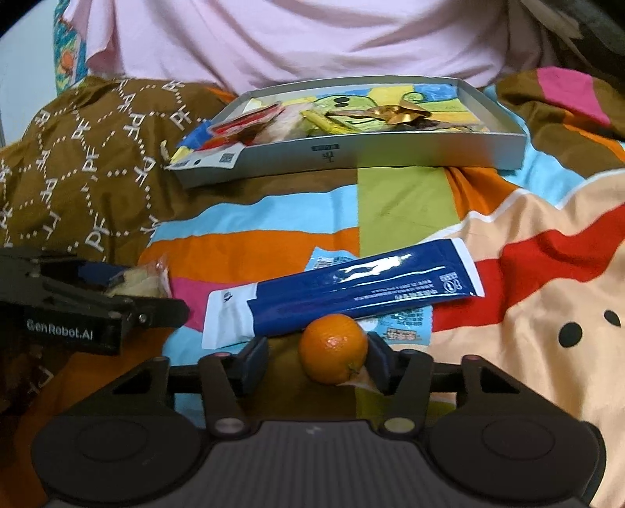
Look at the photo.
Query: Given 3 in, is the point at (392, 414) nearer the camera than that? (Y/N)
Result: Y
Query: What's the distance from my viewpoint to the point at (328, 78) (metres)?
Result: 0.385 m
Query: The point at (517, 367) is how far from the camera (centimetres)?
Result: 11.5 cm
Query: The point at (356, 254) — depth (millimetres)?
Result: 205 mm
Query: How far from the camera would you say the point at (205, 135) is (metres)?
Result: 0.313 m
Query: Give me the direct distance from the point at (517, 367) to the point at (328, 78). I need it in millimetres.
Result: 453 mm
